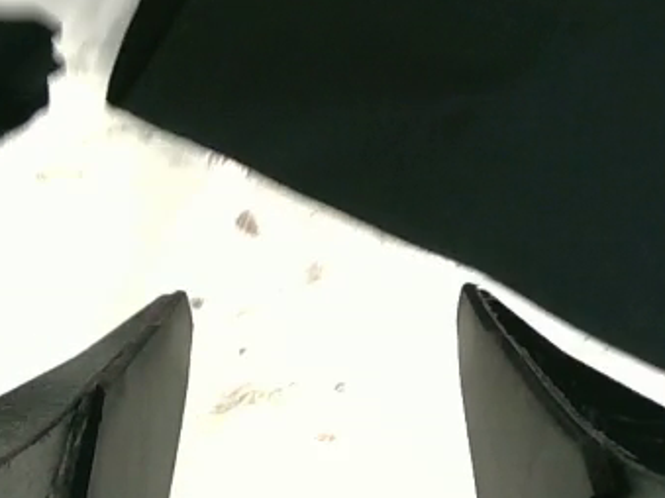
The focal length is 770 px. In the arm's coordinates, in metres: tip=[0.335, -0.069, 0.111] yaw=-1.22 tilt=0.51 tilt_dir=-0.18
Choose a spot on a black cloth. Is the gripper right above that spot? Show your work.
Black cloth: at (577, 12)
Spot straight below the gripper: (235, 140)
Offset right in the picture ~ 0.111 m
Offset up in the picture ~ 0.033 m
Picture right, in the arm's axes = (cos(yaw), sin(yaw)) = (cos(-1.22), sin(-1.22)) = (0.344, -0.939)
Picture up, in the arm's axes = (-sin(yaw), cos(yaw)) = (0.939, 0.344)
Move = offset right * picture right + offset up * picture up = 0.111 * (0.344, -0.939) + 0.033 * (0.939, 0.344) = (0.069, -0.093) m
Target = tip + move = (0.335, -0.069) + (0.069, -0.093) = (0.404, -0.162) m
Length of the move = sqrt(0.069**2 + (-0.093)**2) = 0.116 m
Lined up (within 0.02 m)? 0.116 >= 0.02, so no
